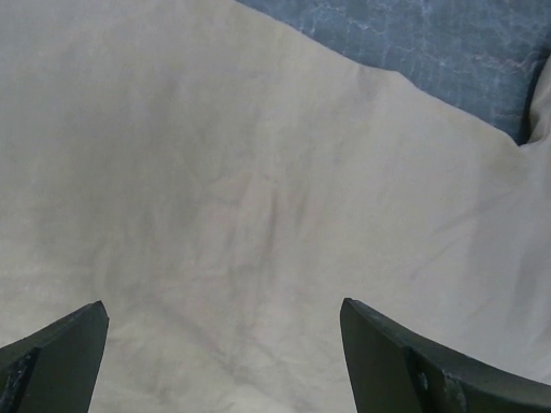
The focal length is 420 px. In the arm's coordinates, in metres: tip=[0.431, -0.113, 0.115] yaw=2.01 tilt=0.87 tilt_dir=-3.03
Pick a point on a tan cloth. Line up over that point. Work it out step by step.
Tan cloth: at (171, 160)
Going straight down, the gripper lands at: (162, 280)
Error right in the picture ≈ 0.006 m
Error up in the picture ≈ 0.067 m
Picture right, in the arm's axes = (cos(yaw), sin(yaw)) = (cos(2.01), sin(2.01)) = (-0.425, 0.905)
Picture up, in the arm's axes = (-sin(yaw), cos(yaw)) = (-0.905, -0.425)
Move = error right * picture right + error up * picture up = 0.006 * (-0.425, 0.905) + 0.067 * (-0.905, -0.425) = (-0.063, -0.023) m
Target = tip + move = (0.431, -0.113) + (-0.063, -0.023) = (0.368, -0.136) m
Distance to move = sqrt((-0.063)^2 + (-0.023)^2) = 0.067 m
Lined up before moving (within 0.02 m)? 0.067 >= 0.02, so no
